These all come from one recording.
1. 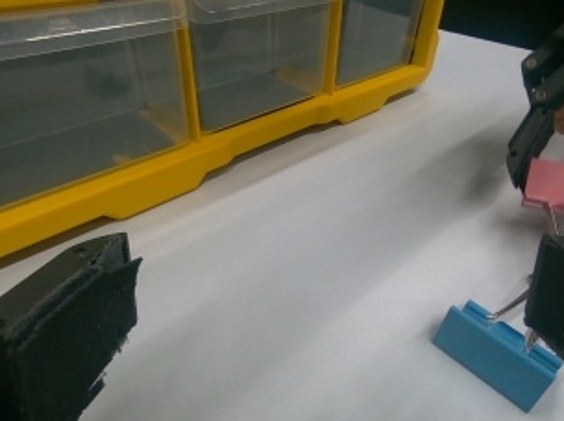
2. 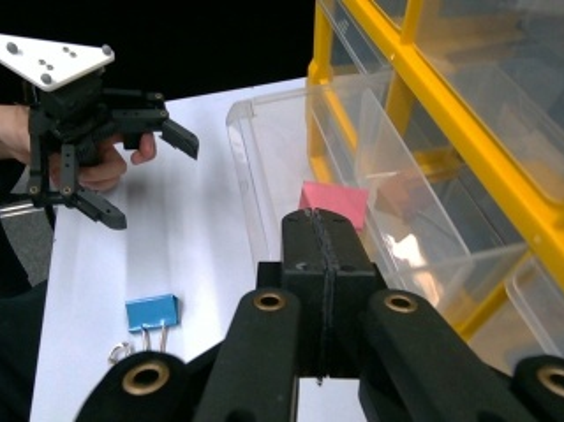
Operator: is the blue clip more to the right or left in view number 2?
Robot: Left.
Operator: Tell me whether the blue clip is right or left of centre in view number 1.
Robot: Right.
